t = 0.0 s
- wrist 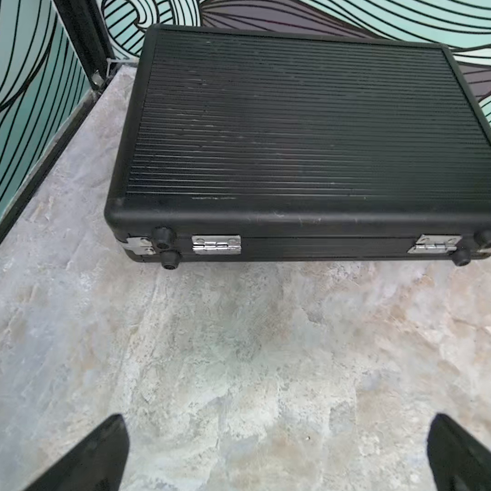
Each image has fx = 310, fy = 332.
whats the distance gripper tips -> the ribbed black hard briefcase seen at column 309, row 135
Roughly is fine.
19 cm.
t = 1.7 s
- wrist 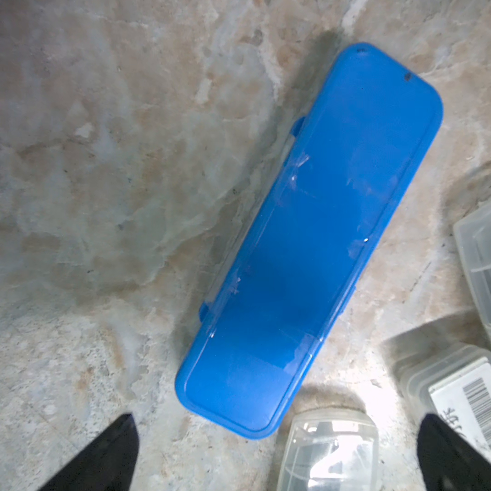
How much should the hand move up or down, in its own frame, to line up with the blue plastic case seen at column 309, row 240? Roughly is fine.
Up by 3 cm.
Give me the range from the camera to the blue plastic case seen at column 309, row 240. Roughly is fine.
14 cm.
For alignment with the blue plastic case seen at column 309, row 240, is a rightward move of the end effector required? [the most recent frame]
Yes.
